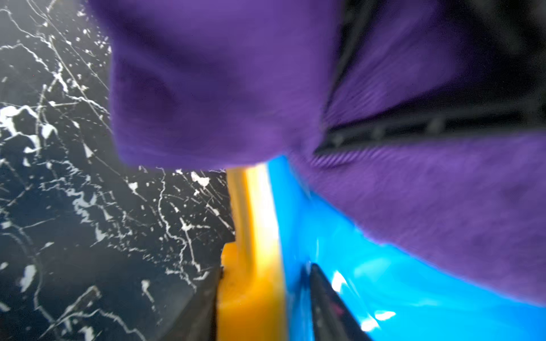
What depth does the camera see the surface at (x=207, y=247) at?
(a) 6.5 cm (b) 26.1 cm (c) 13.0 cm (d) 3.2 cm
(c)
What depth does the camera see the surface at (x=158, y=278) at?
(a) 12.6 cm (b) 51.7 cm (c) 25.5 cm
(a)
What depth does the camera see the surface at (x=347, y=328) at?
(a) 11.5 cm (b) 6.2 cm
(b)
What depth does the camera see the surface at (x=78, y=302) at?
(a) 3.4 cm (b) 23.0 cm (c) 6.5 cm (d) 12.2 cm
(d)
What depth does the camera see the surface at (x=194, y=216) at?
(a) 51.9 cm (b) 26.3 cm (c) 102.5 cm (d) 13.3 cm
(d)
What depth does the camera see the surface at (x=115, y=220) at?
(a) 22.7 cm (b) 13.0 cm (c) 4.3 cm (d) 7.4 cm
(b)
